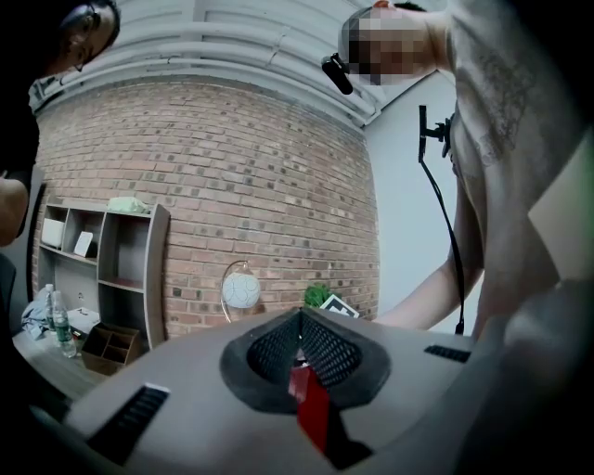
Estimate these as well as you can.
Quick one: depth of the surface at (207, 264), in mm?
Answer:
570 millimetres.
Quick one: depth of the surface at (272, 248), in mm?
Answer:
710 millimetres.
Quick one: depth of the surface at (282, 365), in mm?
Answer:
78 millimetres.
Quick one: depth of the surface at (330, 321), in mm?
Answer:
84 millimetres.
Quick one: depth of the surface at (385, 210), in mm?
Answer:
1084 millimetres.
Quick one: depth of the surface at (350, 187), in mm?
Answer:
1030 millimetres.
